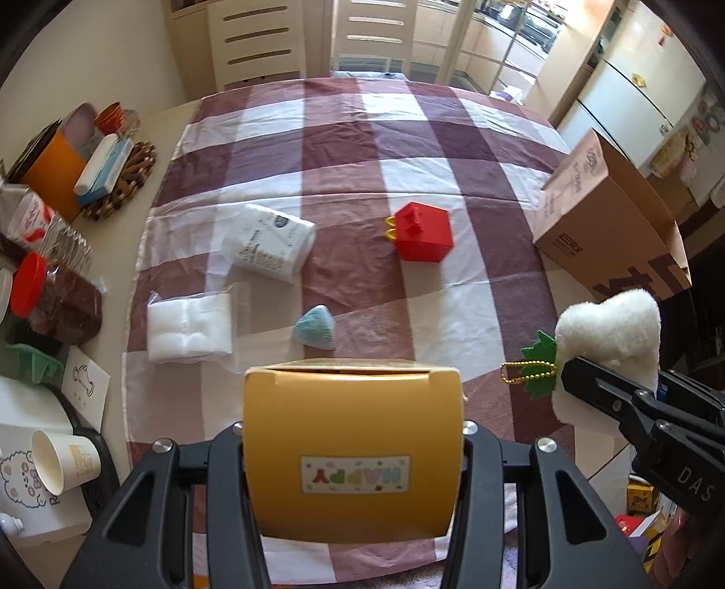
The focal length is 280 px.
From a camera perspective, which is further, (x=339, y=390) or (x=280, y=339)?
(x=280, y=339)

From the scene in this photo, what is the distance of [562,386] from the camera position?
4.28 inches

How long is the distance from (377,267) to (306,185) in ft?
0.459

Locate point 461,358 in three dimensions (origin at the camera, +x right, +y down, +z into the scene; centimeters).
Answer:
(10.9, 5.6, 26.8)

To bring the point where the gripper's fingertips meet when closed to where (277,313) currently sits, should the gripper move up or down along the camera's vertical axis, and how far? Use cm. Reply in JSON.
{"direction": "up", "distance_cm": 2.6}

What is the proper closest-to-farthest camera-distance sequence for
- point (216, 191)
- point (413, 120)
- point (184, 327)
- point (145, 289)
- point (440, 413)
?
point (440, 413), point (184, 327), point (145, 289), point (216, 191), point (413, 120)

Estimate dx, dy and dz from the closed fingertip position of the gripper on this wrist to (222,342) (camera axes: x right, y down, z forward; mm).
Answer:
(-119, 0, 98)

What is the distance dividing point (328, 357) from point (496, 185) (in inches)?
13.66

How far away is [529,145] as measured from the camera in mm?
420

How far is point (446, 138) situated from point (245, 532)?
0.501m

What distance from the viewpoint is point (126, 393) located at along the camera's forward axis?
219 millimetres

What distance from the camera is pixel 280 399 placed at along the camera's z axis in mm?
67

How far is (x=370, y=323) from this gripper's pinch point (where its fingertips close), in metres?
0.143

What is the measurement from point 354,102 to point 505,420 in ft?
1.733

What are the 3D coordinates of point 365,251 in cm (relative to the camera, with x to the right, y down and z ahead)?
(1.1, -5.7, 29.7)

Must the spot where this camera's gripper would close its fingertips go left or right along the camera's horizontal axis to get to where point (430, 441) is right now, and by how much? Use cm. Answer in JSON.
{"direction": "right", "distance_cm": 1.9}

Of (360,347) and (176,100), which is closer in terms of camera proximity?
(360,347)

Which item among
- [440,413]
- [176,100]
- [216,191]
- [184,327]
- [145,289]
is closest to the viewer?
[440,413]

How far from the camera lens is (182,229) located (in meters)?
0.288

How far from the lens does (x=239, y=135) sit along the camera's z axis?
35.1cm

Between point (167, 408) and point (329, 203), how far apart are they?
29.1 centimetres

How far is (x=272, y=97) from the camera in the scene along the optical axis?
394mm

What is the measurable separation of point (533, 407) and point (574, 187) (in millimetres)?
277

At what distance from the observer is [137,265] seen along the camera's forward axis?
0.268 m

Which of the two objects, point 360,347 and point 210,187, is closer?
point 360,347

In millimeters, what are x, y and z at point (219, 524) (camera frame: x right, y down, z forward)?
(-31, 50, 42)

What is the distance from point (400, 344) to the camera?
268 millimetres
